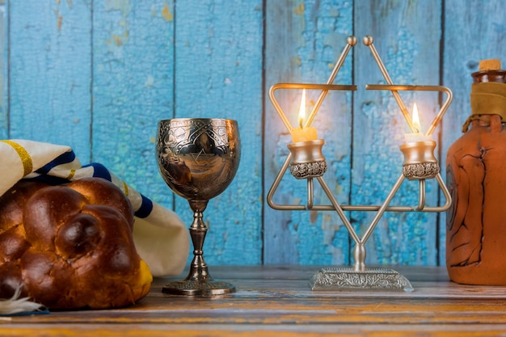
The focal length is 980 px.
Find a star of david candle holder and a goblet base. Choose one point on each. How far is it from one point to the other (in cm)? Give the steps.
Star of david candle holder: at (315, 169), depth ≈ 78.8 cm
Goblet base: at (198, 288), depth ≈ 78.6 cm
Offset across the image ≈ 13.4 cm
Depth offset = 78.8 - 78.6 = 0.2 cm
Distance = √(offset across the image² + depth offset²) = √(13.4² + 0.2²) = 13.4 cm
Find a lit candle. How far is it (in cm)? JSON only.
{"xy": [303, 130], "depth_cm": 80.0}
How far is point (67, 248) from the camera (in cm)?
70.0
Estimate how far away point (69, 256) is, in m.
0.702
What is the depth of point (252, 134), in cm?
99.6
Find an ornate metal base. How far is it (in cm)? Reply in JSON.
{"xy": [359, 280], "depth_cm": 80.2}
